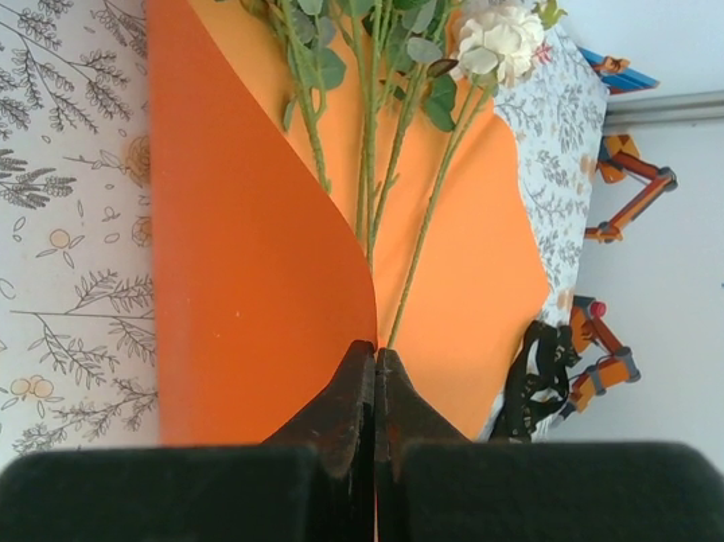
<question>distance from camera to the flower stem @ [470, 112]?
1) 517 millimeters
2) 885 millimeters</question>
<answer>1</answer>
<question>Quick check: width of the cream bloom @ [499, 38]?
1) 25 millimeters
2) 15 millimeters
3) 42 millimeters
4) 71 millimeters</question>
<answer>4</answer>
